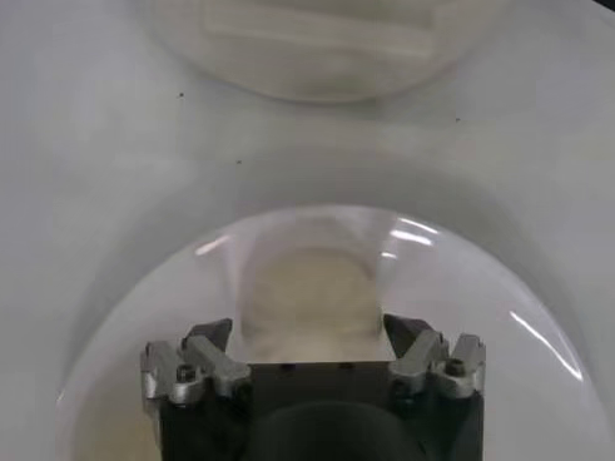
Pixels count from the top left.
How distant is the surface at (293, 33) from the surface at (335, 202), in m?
approximately 0.119m

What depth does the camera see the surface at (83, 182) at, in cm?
approximately 25.9cm

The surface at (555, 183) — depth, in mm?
approximately 286mm

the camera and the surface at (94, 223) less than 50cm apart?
yes

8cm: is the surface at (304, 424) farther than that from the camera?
yes

